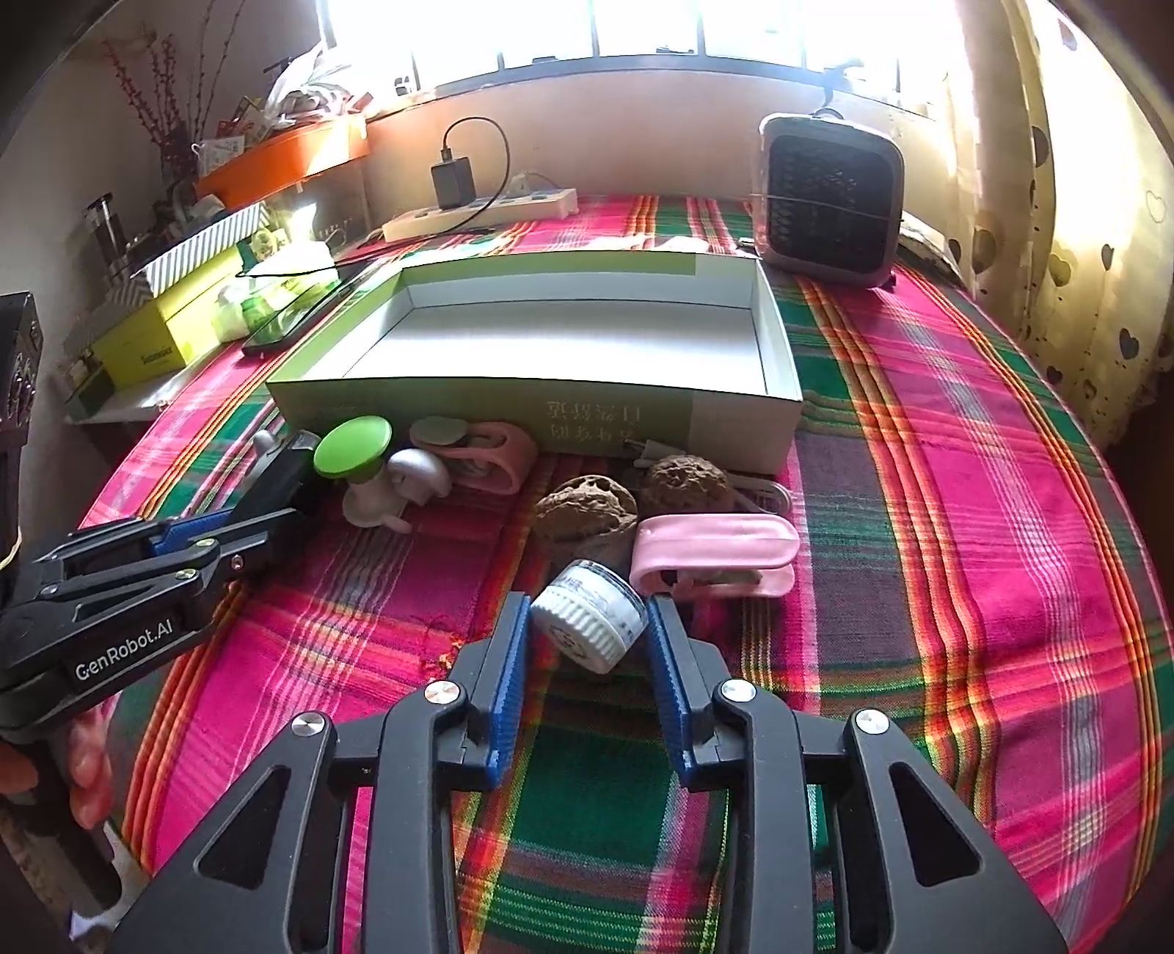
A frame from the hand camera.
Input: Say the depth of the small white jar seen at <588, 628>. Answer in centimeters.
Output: 10.3 centimeters.
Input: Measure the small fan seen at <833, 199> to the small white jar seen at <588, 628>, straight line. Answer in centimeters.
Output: 32.5 centimeters.
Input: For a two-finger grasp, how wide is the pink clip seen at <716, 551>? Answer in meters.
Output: 0.024 meters.
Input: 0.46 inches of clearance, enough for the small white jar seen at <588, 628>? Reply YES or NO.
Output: NO.
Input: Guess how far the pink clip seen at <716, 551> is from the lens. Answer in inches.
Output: 4.6 inches.
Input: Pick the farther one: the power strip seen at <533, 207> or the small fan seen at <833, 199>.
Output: The power strip.
